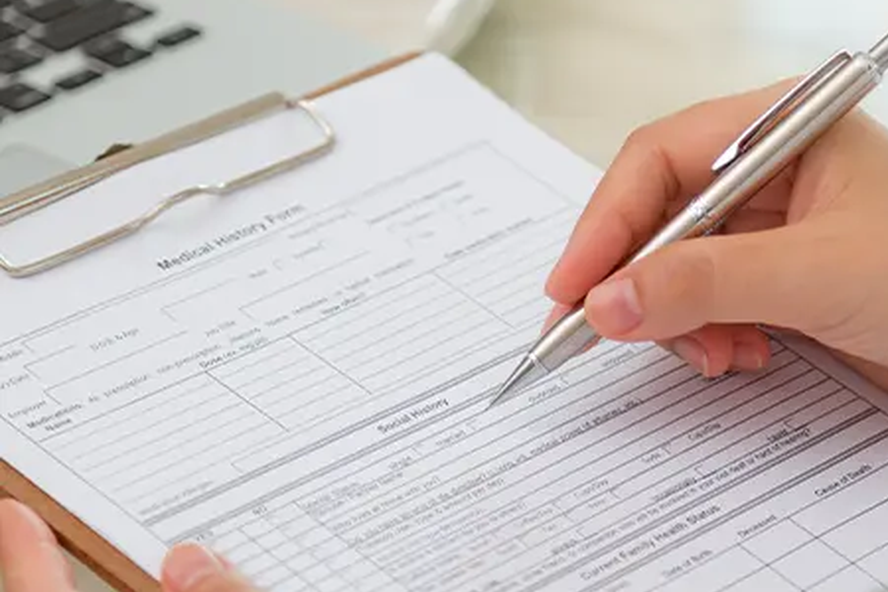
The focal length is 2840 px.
[request] the surface at column 164, row 306 further from lens than the surface at column 214, row 66
[reply] No.
[request] In this image, is the silver pen located at column 735, row 182 over 0.95 meters away from the camera?
[reply] No.
[request] Compute the depth of the pen clip located at column 780, row 111 in camera coordinates. (in metres)
[reply] Around 0.664 meters.
[request] Which has the lower depth value, the surface at column 545, row 413 or the surface at column 462, row 111?
[reply] The surface at column 545, row 413.
[request] The silver pen located at column 735, row 182 and the pen clip located at column 780, row 111: distance? (in metres)
[reply] Around 0.021 meters.
